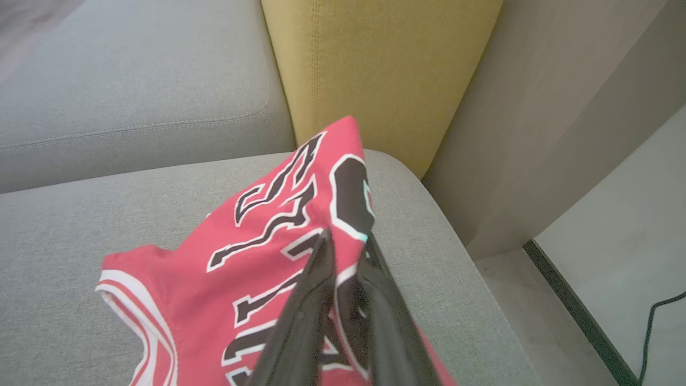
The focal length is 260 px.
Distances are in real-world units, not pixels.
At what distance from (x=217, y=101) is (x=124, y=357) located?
0.430m

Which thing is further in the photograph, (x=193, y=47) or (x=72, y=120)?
(x=193, y=47)

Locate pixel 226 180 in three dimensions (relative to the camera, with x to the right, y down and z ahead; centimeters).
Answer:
(-14.8, -4.2, 33.3)

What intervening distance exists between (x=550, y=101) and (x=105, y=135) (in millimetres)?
685

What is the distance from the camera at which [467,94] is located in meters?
0.506

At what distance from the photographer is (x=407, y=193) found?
36.7 centimetres

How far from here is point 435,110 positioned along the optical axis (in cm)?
46.4

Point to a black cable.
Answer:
(650,321)

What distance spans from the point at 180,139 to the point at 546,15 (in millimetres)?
583

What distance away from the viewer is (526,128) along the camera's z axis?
1.318 ft

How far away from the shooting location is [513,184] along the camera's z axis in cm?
43.8

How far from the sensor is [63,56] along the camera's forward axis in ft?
1.747

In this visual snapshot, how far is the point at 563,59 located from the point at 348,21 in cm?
28.0

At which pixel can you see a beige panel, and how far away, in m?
(536,134), 0.384 m

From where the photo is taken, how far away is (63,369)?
0.186 metres

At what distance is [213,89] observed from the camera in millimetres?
494

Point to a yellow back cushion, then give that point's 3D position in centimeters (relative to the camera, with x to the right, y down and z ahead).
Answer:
(375, 65), at (4.7, -21.6, 38.0)

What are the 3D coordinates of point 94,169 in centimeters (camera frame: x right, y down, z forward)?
(-42.6, -7.7, 43.7)

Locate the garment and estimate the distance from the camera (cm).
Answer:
[279, 215], 12.0 cm

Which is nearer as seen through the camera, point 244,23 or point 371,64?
point 371,64
